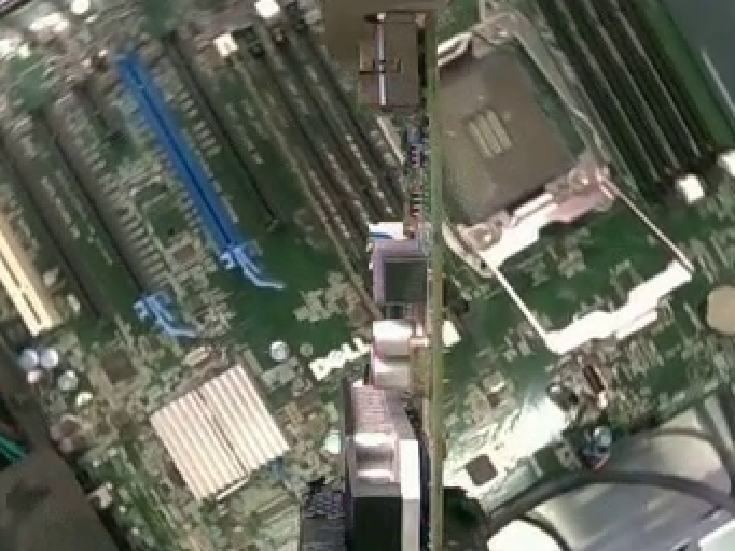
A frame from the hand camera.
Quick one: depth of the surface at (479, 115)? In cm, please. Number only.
35.3

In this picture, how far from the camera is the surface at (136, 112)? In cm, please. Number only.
34.8

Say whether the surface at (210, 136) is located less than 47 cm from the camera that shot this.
yes

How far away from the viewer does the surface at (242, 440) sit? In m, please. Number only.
0.347

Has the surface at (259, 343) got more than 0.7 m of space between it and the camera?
no

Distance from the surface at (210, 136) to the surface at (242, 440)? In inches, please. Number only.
4.9

